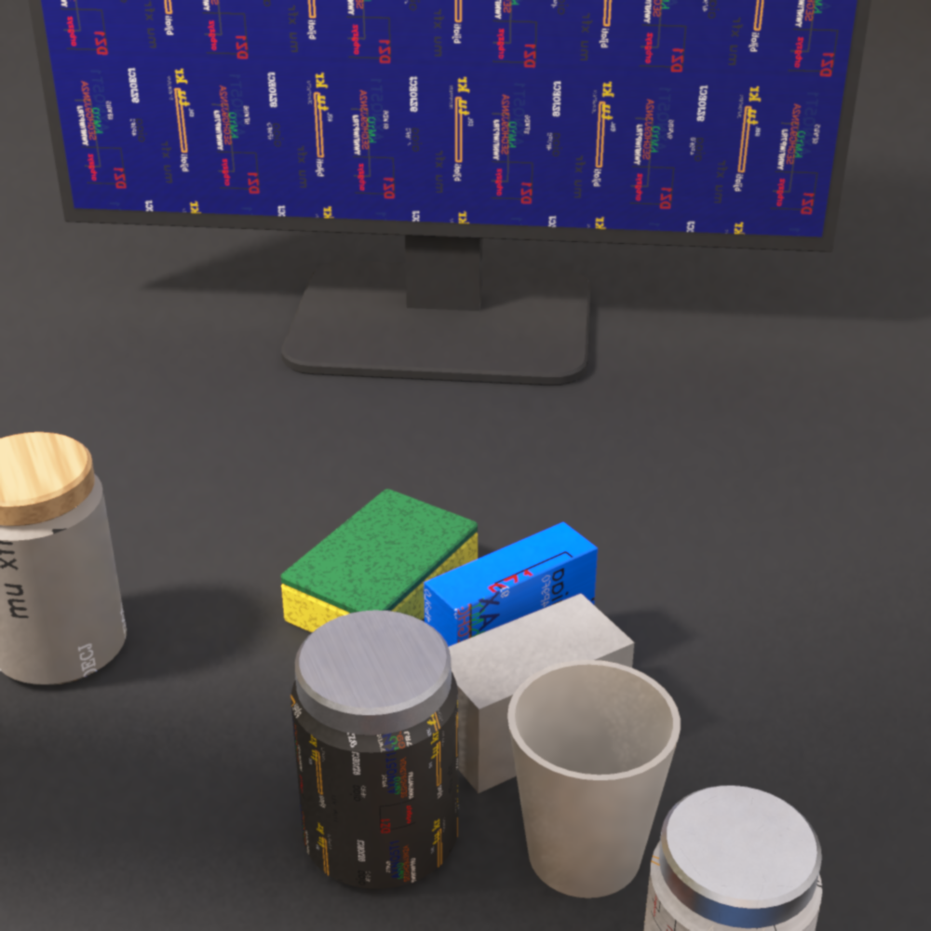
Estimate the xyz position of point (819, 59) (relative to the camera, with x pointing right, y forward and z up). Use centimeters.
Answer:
(23.2, 94.5, 26.7)

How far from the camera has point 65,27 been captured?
980 mm

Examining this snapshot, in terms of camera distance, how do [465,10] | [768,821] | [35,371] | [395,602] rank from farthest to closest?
[35,371]
[465,10]
[395,602]
[768,821]

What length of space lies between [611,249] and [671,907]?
0.749 metres

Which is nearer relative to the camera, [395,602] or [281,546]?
[395,602]

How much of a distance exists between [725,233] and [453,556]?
359 millimetres

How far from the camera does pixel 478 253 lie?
3.463 ft

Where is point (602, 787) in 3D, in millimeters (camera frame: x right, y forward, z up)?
(56, 584, -130)

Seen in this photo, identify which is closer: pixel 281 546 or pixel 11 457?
pixel 11 457

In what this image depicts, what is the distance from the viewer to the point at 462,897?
0.637 metres

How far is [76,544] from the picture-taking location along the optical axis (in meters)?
0.709

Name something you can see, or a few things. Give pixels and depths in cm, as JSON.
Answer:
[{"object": "jar", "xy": [376, 748], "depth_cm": 58.8}]

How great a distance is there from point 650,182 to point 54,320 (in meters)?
0.457

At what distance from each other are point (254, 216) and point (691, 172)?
314mm

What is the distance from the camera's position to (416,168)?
1.013 m

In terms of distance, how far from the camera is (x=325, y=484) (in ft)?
2.974

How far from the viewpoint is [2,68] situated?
1.582m

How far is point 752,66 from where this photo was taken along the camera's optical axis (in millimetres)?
951
